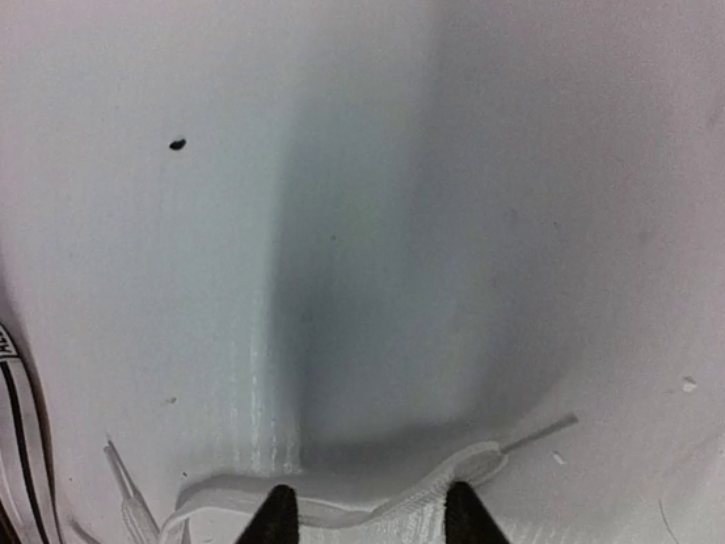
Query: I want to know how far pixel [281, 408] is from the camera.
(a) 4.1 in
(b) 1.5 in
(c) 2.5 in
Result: (a) 4.1 in
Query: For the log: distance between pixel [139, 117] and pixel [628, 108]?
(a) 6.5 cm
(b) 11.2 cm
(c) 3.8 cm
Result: (b) 11.2 cm
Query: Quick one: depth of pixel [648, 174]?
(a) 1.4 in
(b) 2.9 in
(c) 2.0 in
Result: (b) 2.9 in
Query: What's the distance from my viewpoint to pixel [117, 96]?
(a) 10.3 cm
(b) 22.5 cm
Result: (a) 10.3 cm
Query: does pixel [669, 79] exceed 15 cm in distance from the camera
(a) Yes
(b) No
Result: (b) No
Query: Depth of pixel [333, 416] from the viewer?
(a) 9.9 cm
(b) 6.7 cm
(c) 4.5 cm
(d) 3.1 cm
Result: (a) 9.9 cm
